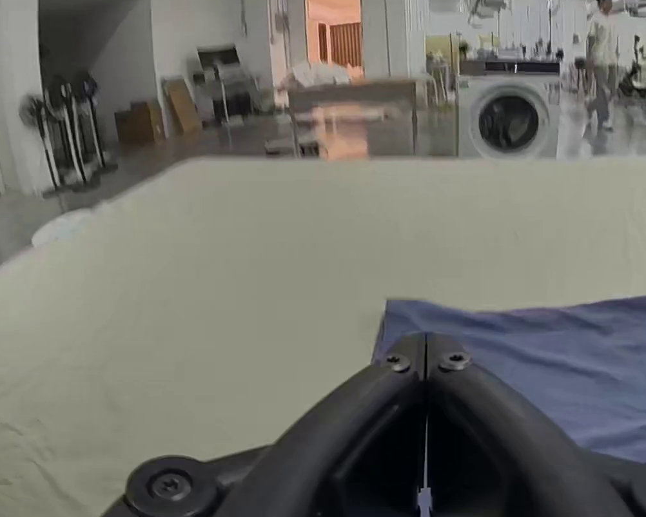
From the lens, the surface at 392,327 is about 0.379 metres away.
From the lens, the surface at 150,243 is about 0.650 metres away.
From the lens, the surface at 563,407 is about 0.256 metres away.
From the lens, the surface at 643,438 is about 0.200 metres away.
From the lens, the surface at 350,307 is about 0.439 metres away.
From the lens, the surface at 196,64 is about 5.358 metres away.
